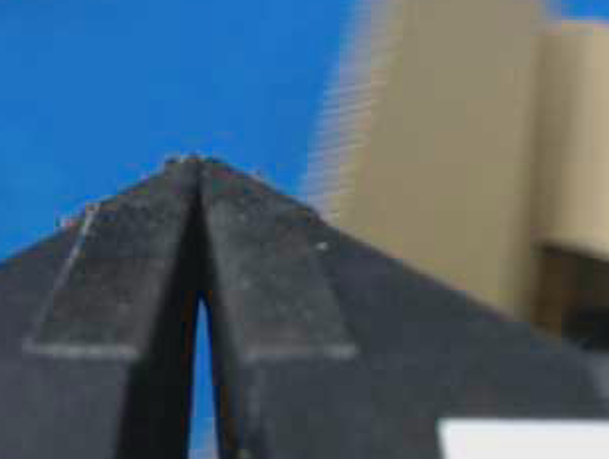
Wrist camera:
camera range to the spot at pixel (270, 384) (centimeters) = 9.2
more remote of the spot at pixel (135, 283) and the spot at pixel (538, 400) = spot at pixel (135, 283)
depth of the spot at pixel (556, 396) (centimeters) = 9.1
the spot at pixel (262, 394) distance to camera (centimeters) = 8.9
